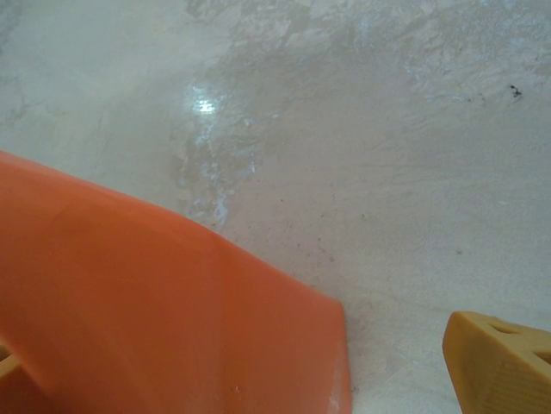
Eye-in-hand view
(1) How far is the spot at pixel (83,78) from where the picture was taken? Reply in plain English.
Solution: About 41.0 centimeters.
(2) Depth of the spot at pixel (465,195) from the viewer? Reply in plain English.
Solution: Depth: 20.4 centimeters.
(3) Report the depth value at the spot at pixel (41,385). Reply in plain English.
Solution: That's 7.0 centimeters.
